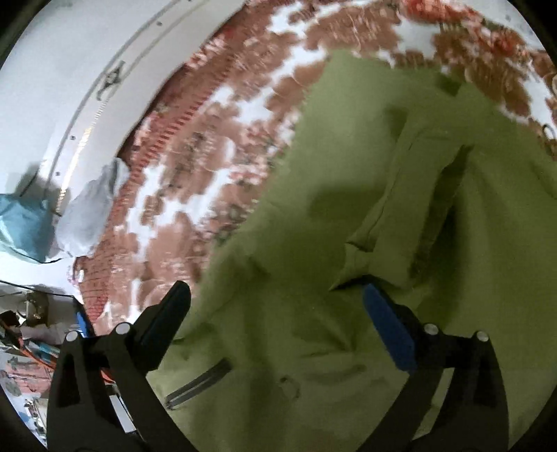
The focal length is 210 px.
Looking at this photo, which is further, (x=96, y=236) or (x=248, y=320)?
(x=96, y=236)

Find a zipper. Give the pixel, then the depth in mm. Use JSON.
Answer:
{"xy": [198, 382], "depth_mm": 227}

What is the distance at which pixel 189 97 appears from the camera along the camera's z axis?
440mm

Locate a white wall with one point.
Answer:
(70, 70)

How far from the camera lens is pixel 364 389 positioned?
158 millimetres

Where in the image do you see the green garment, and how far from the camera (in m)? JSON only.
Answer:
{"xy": [348, 216], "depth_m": 0.209}

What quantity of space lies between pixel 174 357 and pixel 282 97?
0.45 meters

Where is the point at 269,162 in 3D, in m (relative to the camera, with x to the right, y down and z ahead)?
(-0.012, -0.086, 0.287)

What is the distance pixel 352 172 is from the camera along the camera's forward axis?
0.711 ft

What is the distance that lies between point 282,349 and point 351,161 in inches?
8.64

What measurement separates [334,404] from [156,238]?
0.39m

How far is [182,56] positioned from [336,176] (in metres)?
0.69

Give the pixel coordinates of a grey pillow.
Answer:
(91, 208)

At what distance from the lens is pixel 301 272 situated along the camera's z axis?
0.22 metres

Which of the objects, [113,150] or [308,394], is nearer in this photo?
[308,394]

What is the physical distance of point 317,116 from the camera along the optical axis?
0.808 ft

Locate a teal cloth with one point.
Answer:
(21, 222)

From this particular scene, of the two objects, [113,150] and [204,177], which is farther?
[113,150]

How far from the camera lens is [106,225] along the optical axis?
46.9 centimetres

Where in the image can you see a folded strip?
(411,194)

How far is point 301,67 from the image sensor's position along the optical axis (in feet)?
1.02

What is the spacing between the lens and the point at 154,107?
0.51 meters

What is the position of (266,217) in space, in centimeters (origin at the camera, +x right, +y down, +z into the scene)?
(-1.4, -0.9, 24.5)
